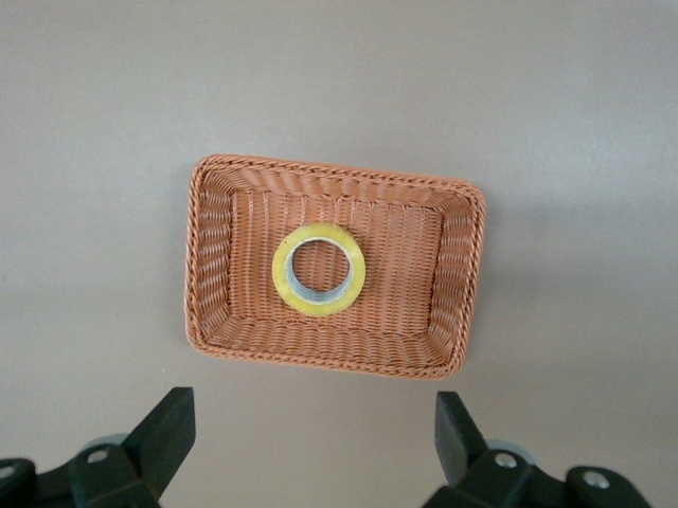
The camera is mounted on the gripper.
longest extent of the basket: 345 mm
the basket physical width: 244 mm
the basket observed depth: 533 mm
